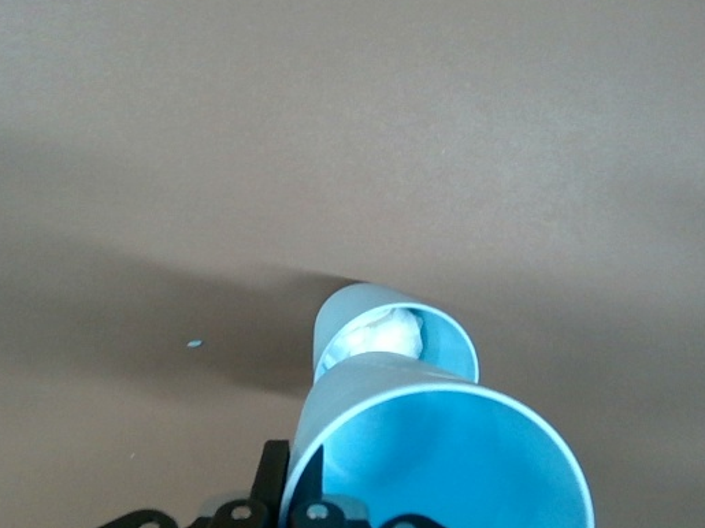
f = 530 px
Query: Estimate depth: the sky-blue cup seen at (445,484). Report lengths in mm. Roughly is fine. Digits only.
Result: 191
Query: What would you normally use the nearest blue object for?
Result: Holding drinks
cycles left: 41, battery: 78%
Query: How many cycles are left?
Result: There are 41 cycles left.
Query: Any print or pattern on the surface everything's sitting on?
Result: No, it's a plain brownish-grey with just some soft shadows across it.
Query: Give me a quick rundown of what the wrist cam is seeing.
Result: Two light blue cups are near the bottom of the view, one behind the other, on a plain brownish-grey surface. The rear cup has something white and crumpled-looking inside, and black gripper parts show at the bottom edge by the front cup. A small pale blue speck lies on the surface off to the left.
